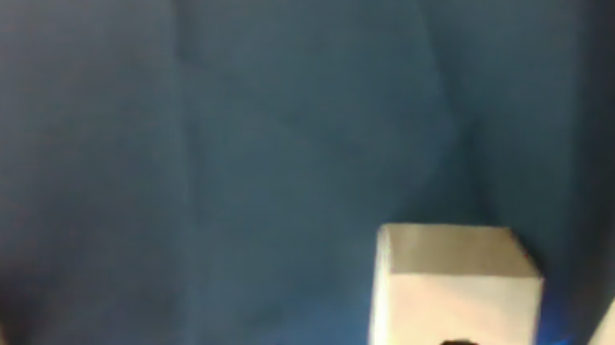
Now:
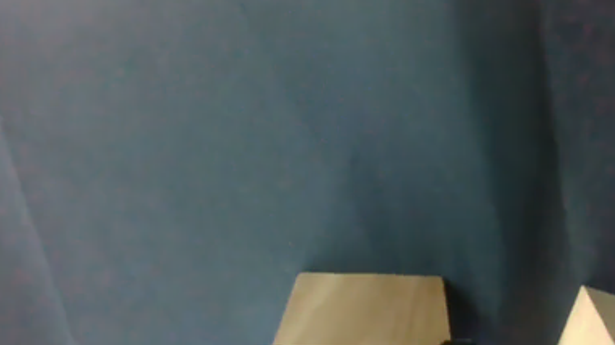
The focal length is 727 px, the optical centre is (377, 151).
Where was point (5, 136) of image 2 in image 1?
[179, 57]
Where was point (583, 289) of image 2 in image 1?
out of view
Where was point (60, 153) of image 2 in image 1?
[226, 80]
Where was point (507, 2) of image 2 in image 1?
out of view
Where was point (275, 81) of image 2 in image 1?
[427, 46]
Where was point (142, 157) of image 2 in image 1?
[298, 94]
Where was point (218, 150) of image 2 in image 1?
[366, 98]
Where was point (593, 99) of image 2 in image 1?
out of view
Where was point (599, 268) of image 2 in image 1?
out of view
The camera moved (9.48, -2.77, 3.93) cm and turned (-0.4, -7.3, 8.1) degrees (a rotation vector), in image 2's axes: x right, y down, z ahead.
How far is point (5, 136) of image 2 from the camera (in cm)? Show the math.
In image 1: (179, 57)
Lens distortion: small
Corrected for the turn = (179, 57) rotated by (0.4, 7.3, -8.1) degrees = (264, 76)
Disparity in x = 264 - 5 = 259 px
Pixels from centre = 264 - 377 = -113 px
Depth = (focal length · move right - pixels from centre · move ahead) / disparity = (727 · 9.48 - (-113) · 3.93) / 259 = (6891.96 - (-444.09)) / 259 = 7336.05 / 259 = 28.3 cm
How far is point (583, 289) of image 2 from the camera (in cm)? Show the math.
In image 1: out of view, so can't triangulate
Estimated depth ≈ 29.1 cm
